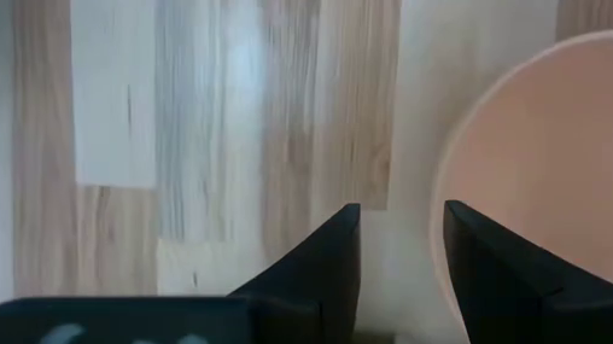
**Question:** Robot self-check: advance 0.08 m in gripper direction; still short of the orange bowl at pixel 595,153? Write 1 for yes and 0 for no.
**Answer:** 1

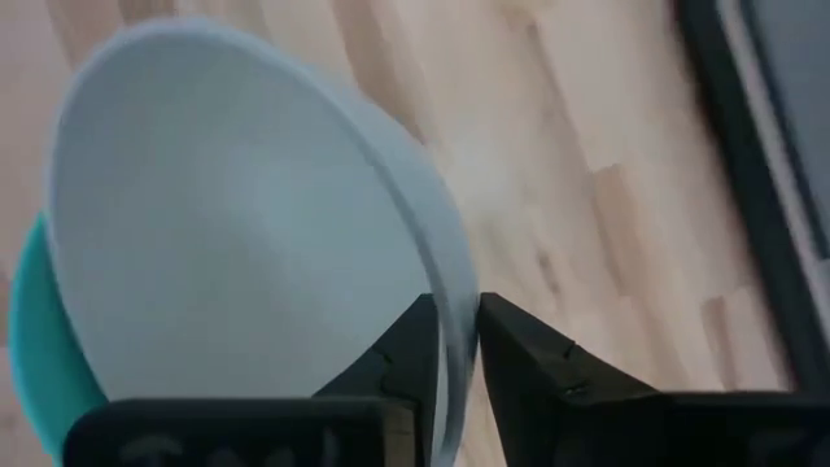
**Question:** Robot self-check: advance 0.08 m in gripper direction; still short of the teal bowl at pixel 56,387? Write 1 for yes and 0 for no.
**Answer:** 0

